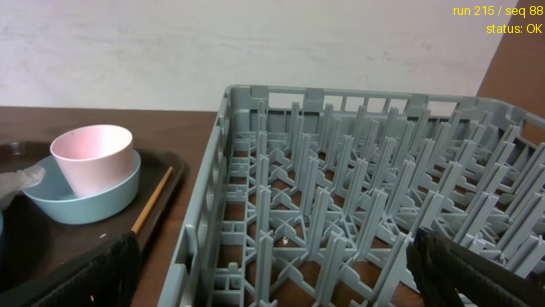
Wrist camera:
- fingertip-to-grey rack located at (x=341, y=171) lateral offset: right 9.1 centimeters
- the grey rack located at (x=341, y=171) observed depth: 35.9 centimeters
